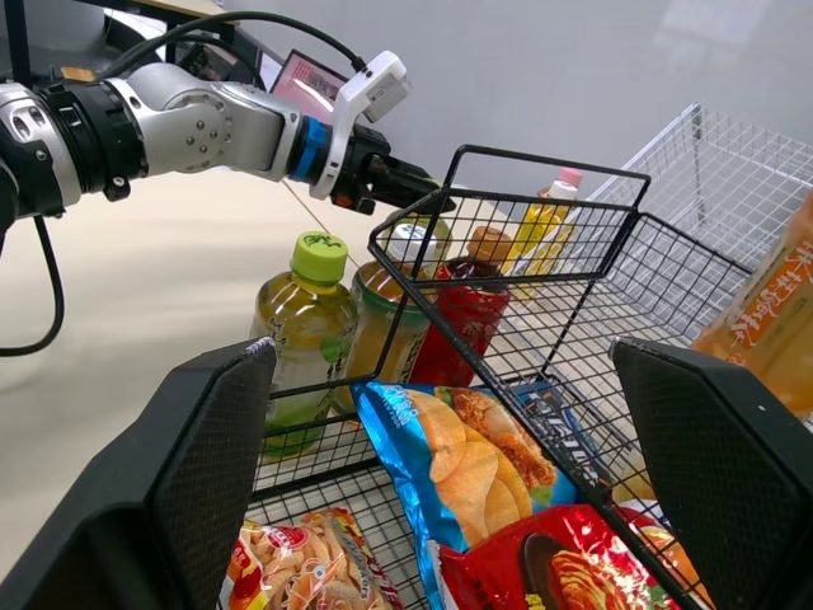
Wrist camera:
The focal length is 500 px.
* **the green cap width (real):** 0.028 m
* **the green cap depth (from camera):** 0.264 m
